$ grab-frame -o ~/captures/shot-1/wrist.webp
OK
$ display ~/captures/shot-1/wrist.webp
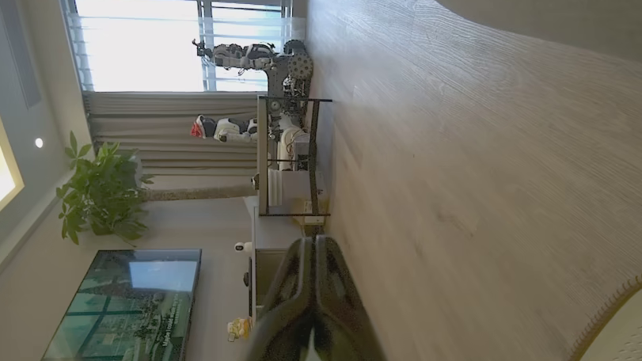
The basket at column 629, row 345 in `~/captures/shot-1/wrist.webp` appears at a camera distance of 38 centimeters.
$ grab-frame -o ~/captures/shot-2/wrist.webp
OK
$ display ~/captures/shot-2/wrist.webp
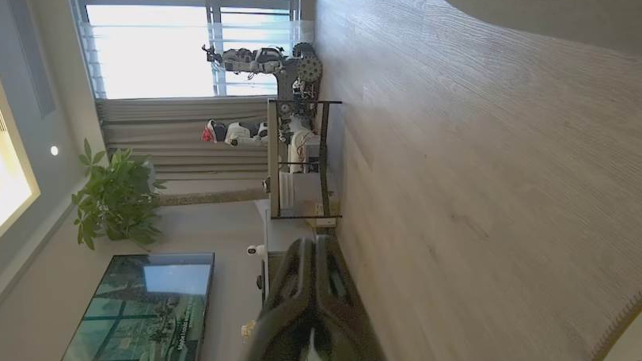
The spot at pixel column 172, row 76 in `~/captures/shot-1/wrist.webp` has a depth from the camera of 378 centimeters.
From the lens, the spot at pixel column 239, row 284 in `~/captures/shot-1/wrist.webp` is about 260 centimeters away.
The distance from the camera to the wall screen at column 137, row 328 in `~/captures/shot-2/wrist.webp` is 228 centimeters.
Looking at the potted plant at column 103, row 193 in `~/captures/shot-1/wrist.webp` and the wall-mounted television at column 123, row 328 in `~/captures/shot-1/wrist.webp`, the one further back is the potted plant.
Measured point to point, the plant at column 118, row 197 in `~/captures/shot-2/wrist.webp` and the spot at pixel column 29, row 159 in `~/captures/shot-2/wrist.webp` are 99 centimeters apart.
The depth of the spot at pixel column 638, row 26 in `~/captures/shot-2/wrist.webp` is 25 centimeters.
